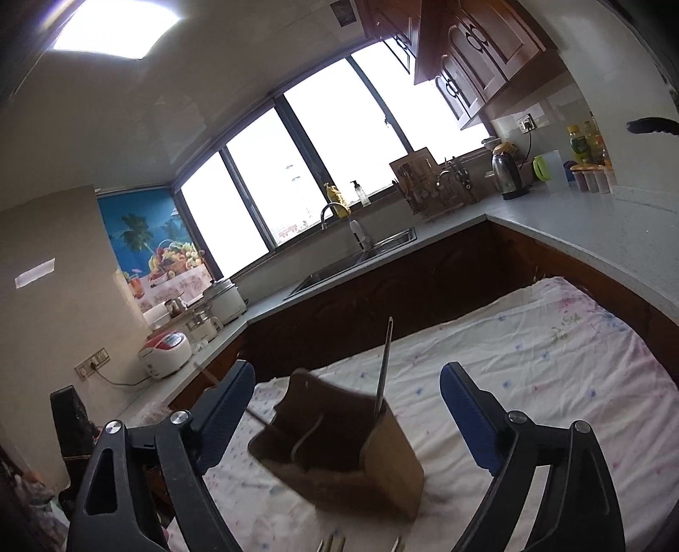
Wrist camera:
I'd like to know the distance between the point at 318,255 and the wooden utensil holder near 395,463. Measure in metres. -> 1.78 m.
I'd like to know the distance between the point at 172,181 and the point at 189,218. Measure in metres. -> 0.47 m.
I'd like to know the distance between the point at 269,200 and the point at 274,259. Measure in metres. -> 0.49 m.
I'd like to know the distance between the point at 343,361 and the point at 253,209. Measure in metres. -> 1.85 m.
How far is the wooden utensil holder near 395,463 from where the picture was taken in metres? -> 0.19 m.
Can you tell how much farther the camera is from the point at 253,209 than from the point at 343,361 in metres? -> 1.45 m.
what is distance of the point at 274,259 to the camera
Measure in metres. -> 2.02 m.
Say the depth of the point at 172,181. Measure in metres. -> 2.03 m.
